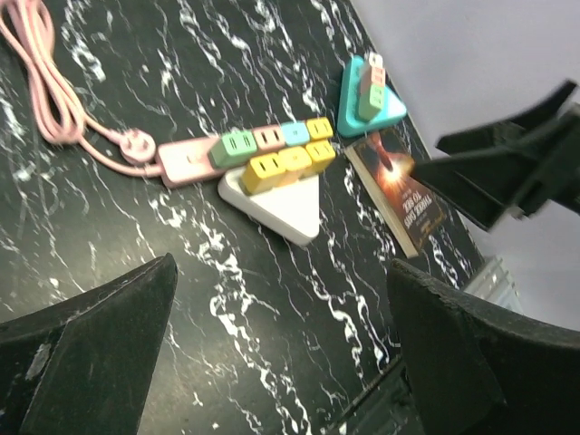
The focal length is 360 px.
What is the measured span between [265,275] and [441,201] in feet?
1.378

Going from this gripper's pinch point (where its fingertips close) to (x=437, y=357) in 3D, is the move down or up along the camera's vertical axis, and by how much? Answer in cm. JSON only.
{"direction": "down", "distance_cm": 2.0}

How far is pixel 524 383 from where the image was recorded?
0.064 m

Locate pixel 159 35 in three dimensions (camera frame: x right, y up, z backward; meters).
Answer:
(-0.163, 0.241, -0.460)

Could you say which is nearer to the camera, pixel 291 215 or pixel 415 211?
pixel 291 215

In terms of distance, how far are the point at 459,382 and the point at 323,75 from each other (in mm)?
596

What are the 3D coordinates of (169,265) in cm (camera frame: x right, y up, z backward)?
(-4.6, -1.8, -14.3)

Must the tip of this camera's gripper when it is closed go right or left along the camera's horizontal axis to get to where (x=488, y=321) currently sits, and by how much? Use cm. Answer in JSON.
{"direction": "right", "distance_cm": 4.9}

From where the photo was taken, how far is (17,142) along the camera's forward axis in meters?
0.345

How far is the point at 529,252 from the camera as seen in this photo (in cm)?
69.3

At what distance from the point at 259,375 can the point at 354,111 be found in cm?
41.6

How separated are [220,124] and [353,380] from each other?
38.8 cm

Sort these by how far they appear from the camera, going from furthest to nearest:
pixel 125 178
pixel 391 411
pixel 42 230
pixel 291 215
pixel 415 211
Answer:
pixel 415 211 > pixel 391 411 > pixel 291 215 > pixel 125 178 > pixel 42 230

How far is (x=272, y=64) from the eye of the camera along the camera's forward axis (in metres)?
0.552

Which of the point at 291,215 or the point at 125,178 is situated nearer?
the point at 125,178

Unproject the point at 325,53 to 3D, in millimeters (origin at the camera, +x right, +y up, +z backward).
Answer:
(75, 296, -627)

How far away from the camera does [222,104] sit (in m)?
0.484

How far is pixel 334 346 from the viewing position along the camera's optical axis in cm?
47.6

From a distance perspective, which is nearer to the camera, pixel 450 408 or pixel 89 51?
pixel 450 408

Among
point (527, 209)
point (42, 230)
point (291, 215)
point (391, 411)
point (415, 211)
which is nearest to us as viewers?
point (527, 209)

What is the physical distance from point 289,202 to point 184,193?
0.419 feet

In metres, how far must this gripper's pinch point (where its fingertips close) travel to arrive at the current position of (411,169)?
0.200

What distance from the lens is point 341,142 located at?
0.587 metres

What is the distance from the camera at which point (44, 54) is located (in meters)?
0.352

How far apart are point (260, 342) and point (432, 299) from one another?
1.147ft

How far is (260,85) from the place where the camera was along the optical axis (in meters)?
0.528

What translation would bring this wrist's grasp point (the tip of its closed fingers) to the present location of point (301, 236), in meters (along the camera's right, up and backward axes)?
(0.024, -0.001, -0.290)
